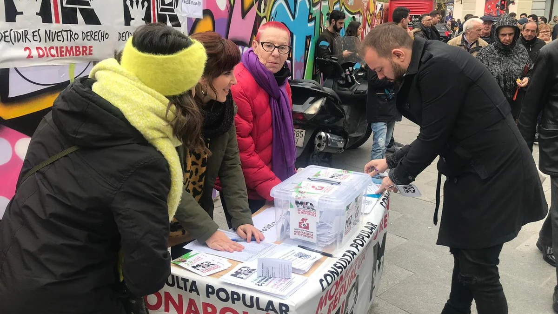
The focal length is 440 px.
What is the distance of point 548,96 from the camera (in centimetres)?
290

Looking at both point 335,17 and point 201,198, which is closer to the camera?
point 201,198

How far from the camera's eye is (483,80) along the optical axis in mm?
2041

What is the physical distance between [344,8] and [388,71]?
6721 millimetres

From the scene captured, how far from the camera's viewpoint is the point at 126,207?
116 centimetres

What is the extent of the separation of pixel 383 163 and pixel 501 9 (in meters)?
26.3

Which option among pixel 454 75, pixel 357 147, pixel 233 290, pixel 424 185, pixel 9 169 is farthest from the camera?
pixel 357 147

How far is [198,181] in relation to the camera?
2.09 meters

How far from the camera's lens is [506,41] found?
4.64 meters

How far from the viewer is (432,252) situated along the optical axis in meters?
3.57

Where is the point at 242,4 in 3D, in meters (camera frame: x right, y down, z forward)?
(-0.41, -1.73, 4.95)

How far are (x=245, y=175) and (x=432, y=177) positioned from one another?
12.4 feet

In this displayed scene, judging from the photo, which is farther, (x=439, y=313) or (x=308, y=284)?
(x=439, y=313)

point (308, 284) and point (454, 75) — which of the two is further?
point (454, 75)

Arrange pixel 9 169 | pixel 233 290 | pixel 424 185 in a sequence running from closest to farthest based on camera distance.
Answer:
1. pixel 233 290
2. pixel 9 169
3. pixel 424 185

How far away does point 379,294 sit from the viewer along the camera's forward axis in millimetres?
2969

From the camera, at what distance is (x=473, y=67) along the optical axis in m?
2.03

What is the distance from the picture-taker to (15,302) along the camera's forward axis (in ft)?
3.99

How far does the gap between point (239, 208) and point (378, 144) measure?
10.8ft

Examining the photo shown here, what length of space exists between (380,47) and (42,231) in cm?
161

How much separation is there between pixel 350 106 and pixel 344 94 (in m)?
0.20

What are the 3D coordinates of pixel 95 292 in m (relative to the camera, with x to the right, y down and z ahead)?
(-0.55, 0.41, 1.31)

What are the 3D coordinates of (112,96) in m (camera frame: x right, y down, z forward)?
(-0.45, -0.16, 1.19)
